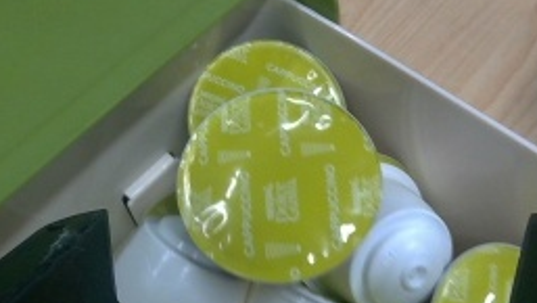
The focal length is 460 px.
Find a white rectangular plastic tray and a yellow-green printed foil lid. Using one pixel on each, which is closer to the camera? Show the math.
White rectangular plastic tray: at (487, 180), depth ≈ 14.4 cm
Yellow-green printed foil lid: at (278, 182), depth ≈ 11.7 cm
Comparison: 11.7 < 14.4
Closer: yellow-green printed foil lid
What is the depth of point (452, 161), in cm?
14.8
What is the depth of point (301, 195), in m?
0.116
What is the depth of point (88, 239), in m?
0.080
